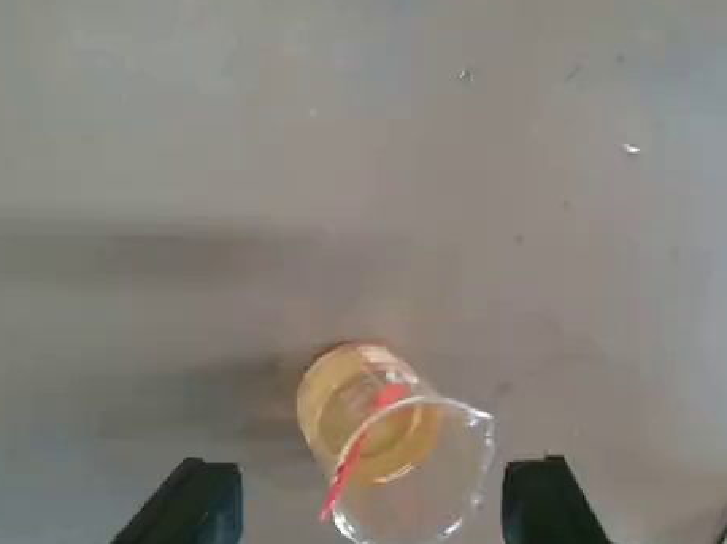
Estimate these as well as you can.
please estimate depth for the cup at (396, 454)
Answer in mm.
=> about 330 millimetres
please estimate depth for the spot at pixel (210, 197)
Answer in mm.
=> about 315 millimetres
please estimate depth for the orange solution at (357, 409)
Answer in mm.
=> about 286 millimetres
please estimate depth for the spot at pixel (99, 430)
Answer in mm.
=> about 324 millimetres
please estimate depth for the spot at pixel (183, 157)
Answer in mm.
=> about 308 millimetres
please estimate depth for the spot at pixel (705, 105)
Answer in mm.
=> about 389 millimetres
